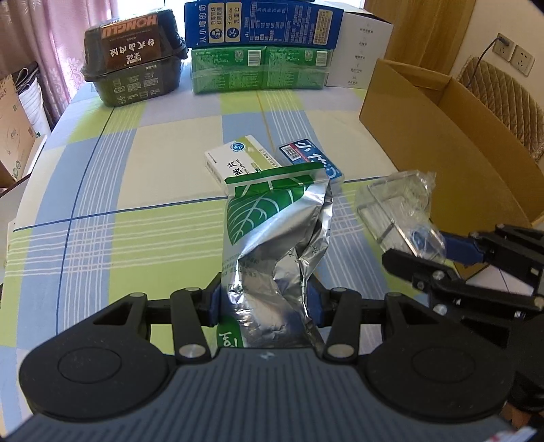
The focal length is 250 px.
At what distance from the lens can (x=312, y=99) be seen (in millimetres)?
452

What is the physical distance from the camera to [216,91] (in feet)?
1.432

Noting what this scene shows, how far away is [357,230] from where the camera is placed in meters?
0.290

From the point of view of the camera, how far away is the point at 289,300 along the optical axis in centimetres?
12.4

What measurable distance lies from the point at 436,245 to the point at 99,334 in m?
0.191

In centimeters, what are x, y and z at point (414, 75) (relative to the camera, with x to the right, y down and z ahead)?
(26.7, -25.5, 35.0)

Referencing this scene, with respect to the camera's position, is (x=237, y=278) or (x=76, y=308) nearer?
(x=237, y=278)

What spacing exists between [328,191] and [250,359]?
4.39 inches

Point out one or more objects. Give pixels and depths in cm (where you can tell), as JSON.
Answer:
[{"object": "blue packet", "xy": [306, 155]}, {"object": "dark food tub", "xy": [133, 61], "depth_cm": 33.0}, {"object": "white box", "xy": [363, 51], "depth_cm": 42.5}, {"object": "checked tablecloth", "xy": [136, 221], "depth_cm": 27.1}, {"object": "blue carton", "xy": [261, 19], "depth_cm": 33.5}, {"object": "crumpled silver foil pouch", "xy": [275, 230], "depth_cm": 13.4}]

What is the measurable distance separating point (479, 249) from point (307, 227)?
0.116 m

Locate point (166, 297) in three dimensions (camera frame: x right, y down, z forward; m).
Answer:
(-0.098, 0.079, 0.225)

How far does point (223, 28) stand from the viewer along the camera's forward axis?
0.337 meters

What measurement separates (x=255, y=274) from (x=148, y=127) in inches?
14.13

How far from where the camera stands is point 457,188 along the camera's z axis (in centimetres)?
24.4

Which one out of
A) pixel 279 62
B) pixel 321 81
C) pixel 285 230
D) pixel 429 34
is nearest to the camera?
pixel 285 230

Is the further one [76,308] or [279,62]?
[279,62]

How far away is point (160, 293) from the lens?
227mm

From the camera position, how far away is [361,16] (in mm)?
356
